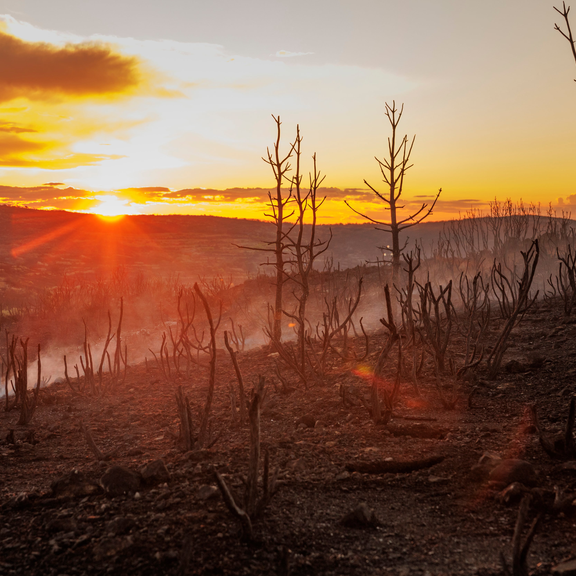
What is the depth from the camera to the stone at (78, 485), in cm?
375.6
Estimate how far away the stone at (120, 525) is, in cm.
310.7
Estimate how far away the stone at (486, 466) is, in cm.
349.8
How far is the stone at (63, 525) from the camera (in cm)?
321.5
